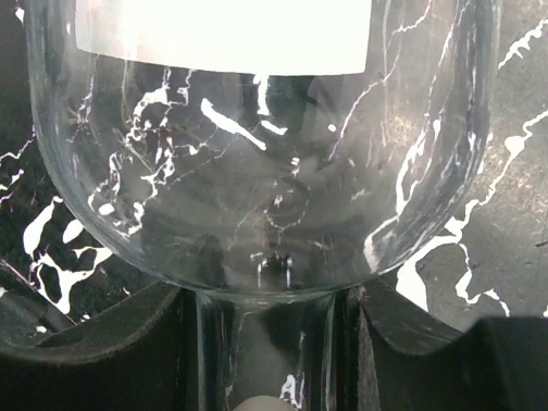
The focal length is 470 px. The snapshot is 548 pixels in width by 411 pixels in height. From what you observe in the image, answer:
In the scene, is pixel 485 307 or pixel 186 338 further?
pixel 485 307

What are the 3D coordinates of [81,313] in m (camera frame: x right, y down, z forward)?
(-0.087, 0.049, 0.219)

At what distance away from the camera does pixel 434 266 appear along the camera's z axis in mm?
185

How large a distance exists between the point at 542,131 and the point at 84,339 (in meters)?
0.172

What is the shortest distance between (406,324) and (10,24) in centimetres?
22.2

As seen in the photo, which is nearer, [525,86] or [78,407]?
[78,407]

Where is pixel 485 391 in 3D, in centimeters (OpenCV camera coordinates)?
(1.7, 1.5, 3.6)

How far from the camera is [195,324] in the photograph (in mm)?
104

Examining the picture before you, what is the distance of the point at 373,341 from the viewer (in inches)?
2.78

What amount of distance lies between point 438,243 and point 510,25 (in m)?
0.088

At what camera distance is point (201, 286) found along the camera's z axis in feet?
0.366

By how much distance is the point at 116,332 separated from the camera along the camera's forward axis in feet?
0.261

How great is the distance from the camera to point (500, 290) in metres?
0.180

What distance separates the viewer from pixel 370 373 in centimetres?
6.6

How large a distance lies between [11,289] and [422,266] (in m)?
0.187

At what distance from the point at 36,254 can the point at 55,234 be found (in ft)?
0.047

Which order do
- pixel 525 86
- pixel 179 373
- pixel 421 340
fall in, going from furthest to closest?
pixel 525 86 → pixel 179 373 → pixel 421 340

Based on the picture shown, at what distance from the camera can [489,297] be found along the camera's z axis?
181 millimetres

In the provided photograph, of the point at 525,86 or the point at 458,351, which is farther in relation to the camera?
the point at 525,86

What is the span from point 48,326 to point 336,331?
169mm

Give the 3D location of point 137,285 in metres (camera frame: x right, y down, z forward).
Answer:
(-0.060, 0.035, 0.212)

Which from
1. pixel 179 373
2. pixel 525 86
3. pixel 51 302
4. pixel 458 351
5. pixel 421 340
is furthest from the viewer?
pixel 51 302

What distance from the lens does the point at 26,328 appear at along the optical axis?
22.7 centimetres
